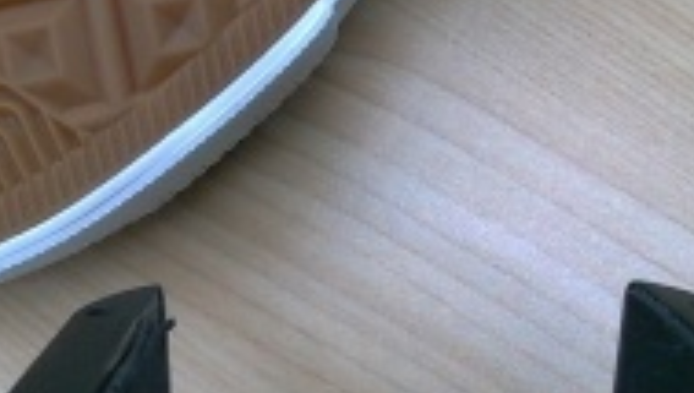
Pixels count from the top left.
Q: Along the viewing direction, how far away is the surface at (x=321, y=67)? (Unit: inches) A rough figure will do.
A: Maybe 7 in.
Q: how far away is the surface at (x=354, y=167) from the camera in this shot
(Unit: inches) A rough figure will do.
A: The depth is 7 in.
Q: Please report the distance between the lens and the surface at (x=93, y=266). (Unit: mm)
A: The surface at (x=93, y=266) sits about 163 mm away.
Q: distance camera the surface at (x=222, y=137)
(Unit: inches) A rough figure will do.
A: 5 in from the camera.
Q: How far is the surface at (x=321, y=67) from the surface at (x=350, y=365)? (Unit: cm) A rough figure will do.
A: Roughly 7 cm.
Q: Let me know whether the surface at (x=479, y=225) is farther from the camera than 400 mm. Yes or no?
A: no
